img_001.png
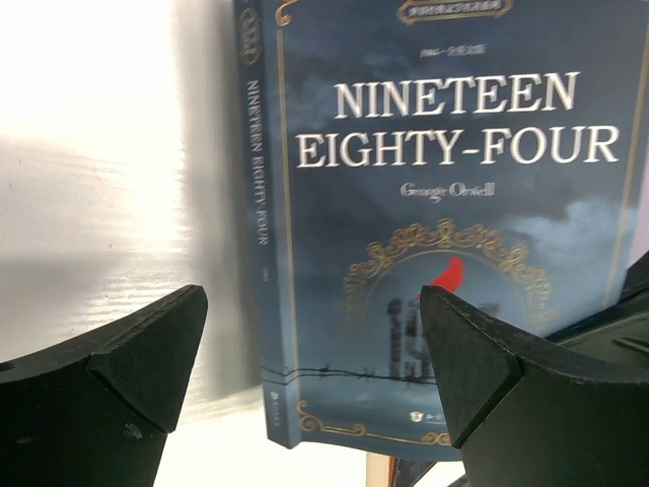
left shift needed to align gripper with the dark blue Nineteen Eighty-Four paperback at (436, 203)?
No
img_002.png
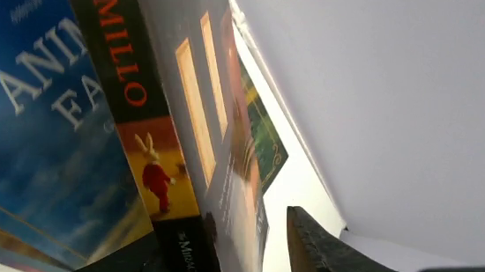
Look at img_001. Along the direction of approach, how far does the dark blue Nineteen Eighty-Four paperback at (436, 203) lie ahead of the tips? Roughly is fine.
Approx. 3 cm
